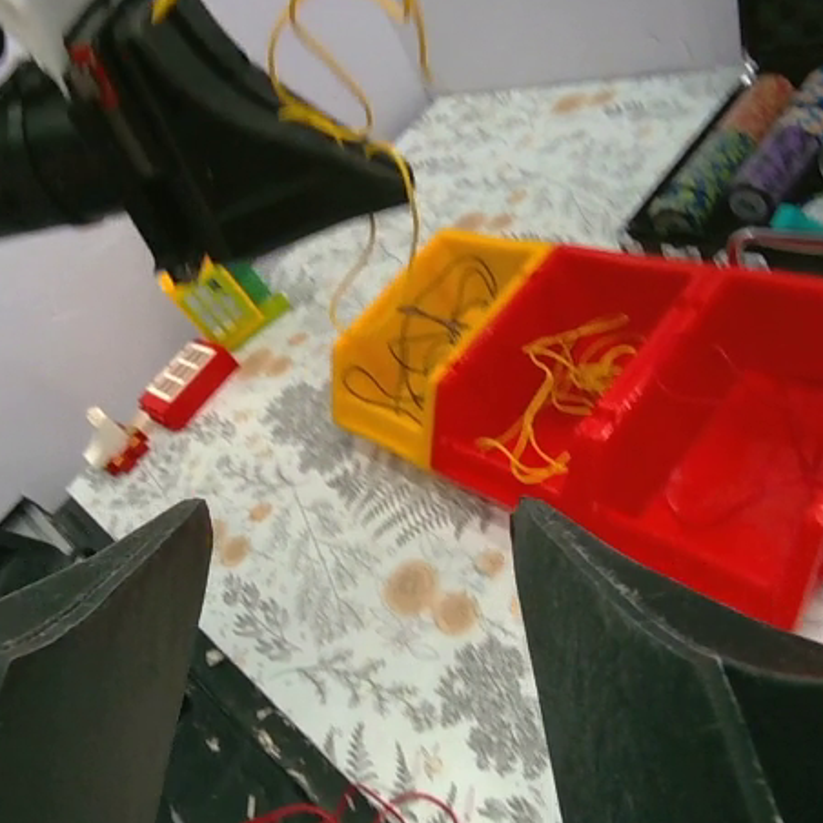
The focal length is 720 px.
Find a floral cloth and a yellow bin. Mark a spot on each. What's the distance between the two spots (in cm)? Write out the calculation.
Floral cloth: pixel (359, 599), depth ≈ 49.3 cm
Yellow bin: pixel (392, 357), depth ≈ 58.6 cm
Difference in the image plane ≈ 17.7 cm
Depth difference = 58.6 - 49.3 = 9.3 cm
Distance = sqrt(difference in the image plane^2 + depth difference^2) = sqrt(17.7^2 + 9.3^2) = 20.0 cm
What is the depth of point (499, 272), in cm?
56.1
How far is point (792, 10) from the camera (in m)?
0.56
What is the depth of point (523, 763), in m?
0.37
